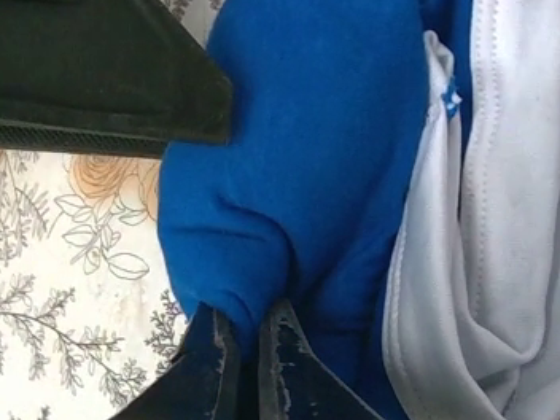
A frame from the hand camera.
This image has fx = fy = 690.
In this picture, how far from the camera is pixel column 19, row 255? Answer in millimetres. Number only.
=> 258
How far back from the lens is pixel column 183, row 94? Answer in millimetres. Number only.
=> 127
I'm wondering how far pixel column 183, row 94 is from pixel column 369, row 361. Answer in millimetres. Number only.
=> 63
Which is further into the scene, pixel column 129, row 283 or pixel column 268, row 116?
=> pixel column 129, row 283
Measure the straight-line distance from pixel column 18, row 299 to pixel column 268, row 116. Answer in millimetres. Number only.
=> 159
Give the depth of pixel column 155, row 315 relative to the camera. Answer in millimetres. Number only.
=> 205
